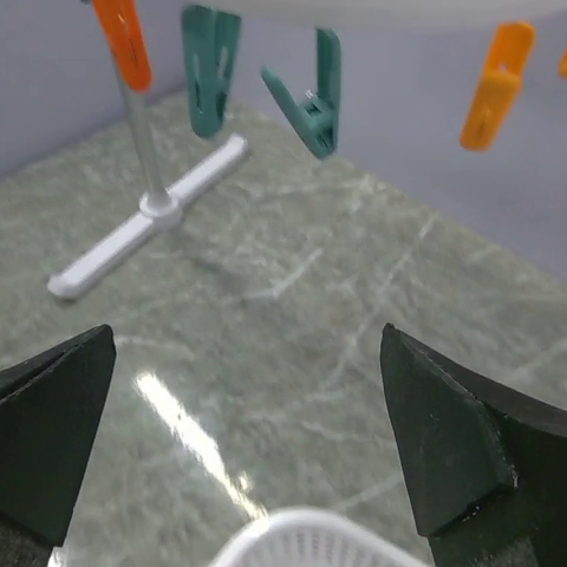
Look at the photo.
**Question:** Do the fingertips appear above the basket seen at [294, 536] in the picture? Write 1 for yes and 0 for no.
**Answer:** 1

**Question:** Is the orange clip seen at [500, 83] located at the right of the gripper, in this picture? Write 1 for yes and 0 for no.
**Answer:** 1

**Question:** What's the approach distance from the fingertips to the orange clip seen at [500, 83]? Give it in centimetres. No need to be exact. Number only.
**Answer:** 10

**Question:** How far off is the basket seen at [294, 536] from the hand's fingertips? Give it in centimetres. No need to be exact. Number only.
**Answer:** 26

